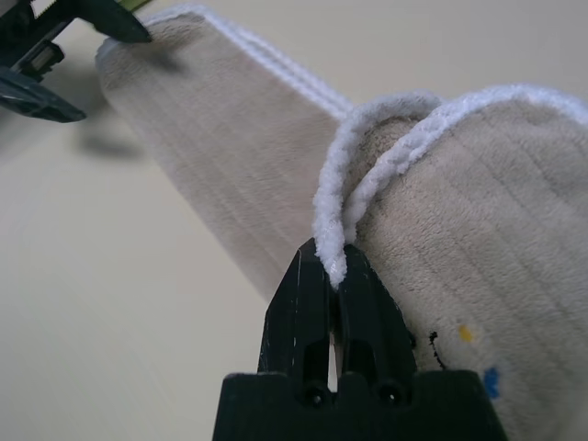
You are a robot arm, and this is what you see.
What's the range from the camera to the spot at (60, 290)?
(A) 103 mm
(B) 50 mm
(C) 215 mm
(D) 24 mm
(C) 215 mm
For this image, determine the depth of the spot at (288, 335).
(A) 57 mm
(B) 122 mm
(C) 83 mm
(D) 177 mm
(C) 83 mm
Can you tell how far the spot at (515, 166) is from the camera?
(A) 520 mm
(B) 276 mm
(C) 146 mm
(C) 146 mm
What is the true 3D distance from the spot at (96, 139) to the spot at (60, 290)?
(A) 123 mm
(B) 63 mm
(A) 123 mm
